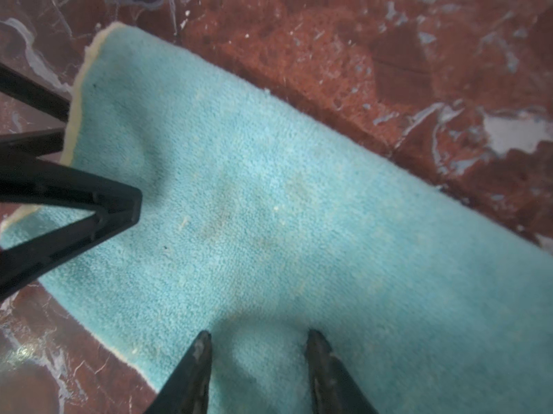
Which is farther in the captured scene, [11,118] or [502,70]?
[11,118]

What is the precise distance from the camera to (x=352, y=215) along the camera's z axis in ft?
0.29

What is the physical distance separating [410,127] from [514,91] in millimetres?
34

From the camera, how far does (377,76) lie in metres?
0.10

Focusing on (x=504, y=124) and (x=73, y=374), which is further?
(x=73, y=374)

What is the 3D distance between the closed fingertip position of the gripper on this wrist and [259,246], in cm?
3.6

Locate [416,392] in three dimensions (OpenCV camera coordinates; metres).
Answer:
(0.047, 0.059, 0.083)

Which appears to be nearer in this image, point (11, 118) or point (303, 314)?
point (303, 314)

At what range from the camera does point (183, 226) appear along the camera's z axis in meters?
0.10

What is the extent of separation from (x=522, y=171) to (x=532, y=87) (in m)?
0.03

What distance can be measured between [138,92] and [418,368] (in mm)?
149

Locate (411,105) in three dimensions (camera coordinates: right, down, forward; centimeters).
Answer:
(5.3, -3.8, 9.9)

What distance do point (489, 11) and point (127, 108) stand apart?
5.89 inches

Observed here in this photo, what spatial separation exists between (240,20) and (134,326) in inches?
5.66

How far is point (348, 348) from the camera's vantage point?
0.289 ft

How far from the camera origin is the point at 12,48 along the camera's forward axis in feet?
0.47

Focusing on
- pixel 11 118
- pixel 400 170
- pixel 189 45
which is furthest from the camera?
pixel 11 118

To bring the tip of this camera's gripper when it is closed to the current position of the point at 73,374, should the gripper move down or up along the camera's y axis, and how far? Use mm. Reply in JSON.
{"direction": "down", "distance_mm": 42}

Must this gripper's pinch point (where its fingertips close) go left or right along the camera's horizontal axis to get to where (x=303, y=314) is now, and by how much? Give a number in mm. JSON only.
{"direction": "right", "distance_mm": 19}

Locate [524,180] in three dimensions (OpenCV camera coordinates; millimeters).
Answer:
(88, -9, 92)

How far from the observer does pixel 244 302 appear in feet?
0.31

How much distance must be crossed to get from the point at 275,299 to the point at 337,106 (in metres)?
0.08

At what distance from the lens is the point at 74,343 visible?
12.8 cm

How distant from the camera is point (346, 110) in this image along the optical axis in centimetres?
10.4

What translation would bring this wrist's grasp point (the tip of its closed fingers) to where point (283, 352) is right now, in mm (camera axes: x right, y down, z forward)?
(12, 2, -2)

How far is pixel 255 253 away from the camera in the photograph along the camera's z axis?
95 mm

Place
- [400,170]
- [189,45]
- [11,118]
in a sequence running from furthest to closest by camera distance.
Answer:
1. [11,118]
2. [189,45]
3. [400,170]
